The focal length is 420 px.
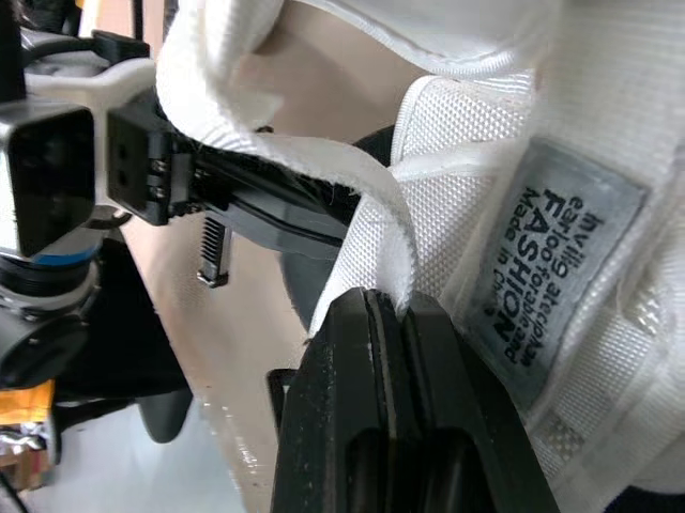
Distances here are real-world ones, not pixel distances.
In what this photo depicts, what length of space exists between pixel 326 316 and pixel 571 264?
42 millimetres

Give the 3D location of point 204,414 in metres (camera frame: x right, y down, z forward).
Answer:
(-0.091, 0.101, 0.271)

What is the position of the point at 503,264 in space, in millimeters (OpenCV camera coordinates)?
(30, 1, 78)

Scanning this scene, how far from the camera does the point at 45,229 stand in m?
0.128

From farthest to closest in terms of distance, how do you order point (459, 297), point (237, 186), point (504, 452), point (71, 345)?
point (71, 345) → point (237, 186) → point (459, 297) → point (504, 452)

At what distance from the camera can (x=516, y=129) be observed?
0.269 feet

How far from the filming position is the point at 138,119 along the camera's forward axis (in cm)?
14.3

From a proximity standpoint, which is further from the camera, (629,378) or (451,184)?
(451,184)

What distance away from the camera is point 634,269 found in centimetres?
6.3

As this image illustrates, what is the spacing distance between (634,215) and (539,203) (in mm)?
14

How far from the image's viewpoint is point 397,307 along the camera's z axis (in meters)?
0.079

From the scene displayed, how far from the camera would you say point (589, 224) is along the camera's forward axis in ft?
0.212

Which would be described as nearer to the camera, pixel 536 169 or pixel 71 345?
pixel 536 169

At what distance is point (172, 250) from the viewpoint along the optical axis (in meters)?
0.322

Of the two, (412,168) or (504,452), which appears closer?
(504,452)

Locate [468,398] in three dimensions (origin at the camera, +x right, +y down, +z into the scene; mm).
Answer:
(18, 20, 61)

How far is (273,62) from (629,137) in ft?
0.679

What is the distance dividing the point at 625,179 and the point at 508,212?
0.019 m

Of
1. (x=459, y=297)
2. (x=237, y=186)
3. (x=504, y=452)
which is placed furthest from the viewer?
(x=237, y=186)

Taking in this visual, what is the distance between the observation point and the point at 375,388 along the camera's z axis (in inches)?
2.38

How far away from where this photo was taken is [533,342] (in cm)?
7.3

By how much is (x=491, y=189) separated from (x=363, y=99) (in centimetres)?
11.3
